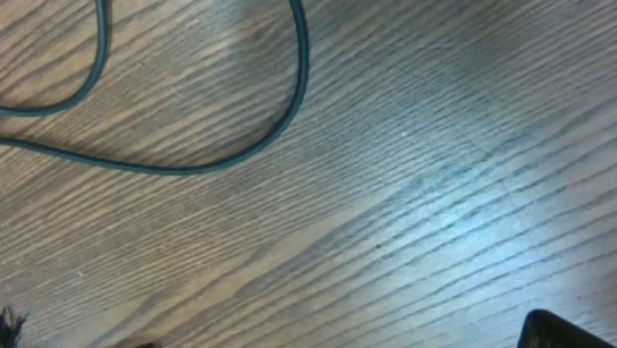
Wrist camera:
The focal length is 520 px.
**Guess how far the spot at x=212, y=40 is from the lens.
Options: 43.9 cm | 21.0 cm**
21.0 cm

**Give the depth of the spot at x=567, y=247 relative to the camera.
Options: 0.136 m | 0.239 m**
0.239 m

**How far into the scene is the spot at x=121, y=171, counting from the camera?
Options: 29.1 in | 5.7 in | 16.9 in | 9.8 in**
9.8 in

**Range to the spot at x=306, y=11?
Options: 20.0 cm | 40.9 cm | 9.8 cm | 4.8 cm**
20.0 cm

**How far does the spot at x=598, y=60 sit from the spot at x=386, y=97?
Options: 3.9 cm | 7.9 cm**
7.9 cm

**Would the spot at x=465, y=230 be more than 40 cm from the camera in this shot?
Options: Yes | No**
No

